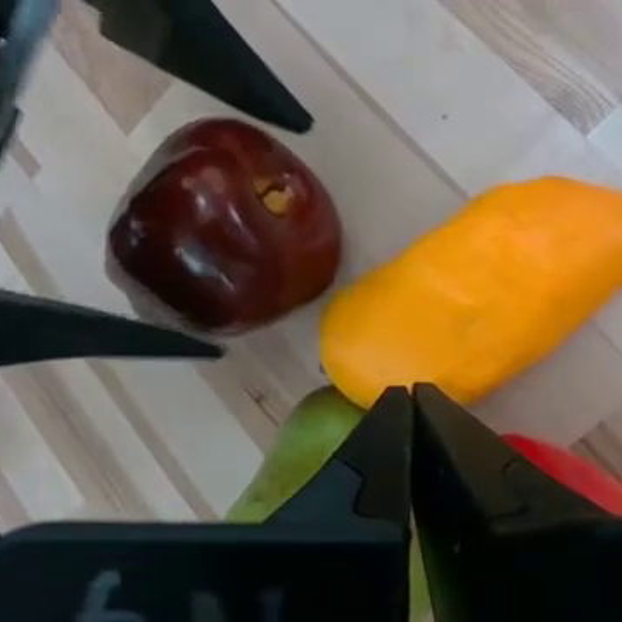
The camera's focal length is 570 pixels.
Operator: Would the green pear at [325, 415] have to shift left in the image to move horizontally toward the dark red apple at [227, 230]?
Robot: yes
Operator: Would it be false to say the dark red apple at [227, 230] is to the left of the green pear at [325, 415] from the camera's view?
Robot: no
